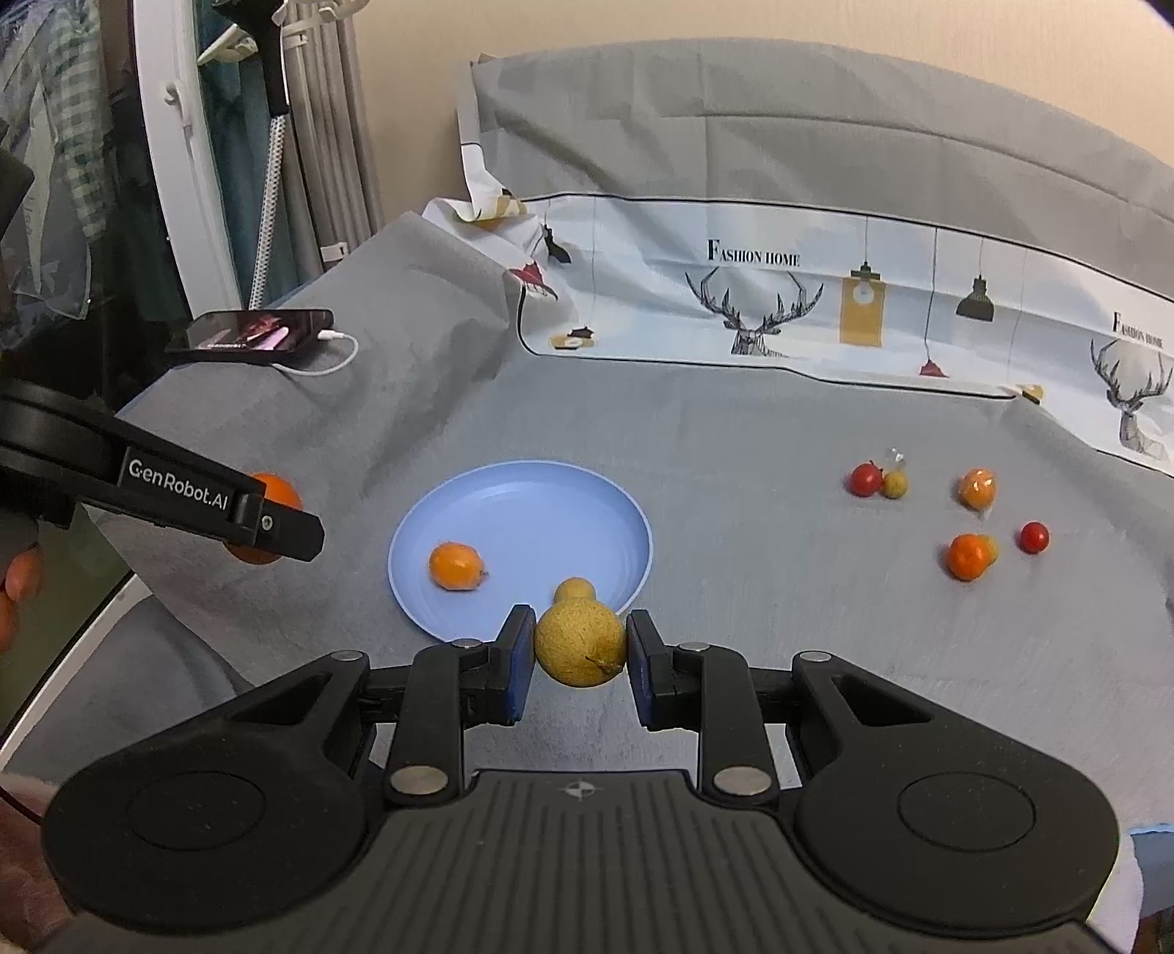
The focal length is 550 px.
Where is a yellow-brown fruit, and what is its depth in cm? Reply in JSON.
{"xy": [580, 643], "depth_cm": 13.0}
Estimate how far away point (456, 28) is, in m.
0.733
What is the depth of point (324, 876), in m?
0.038
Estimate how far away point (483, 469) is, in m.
0.471
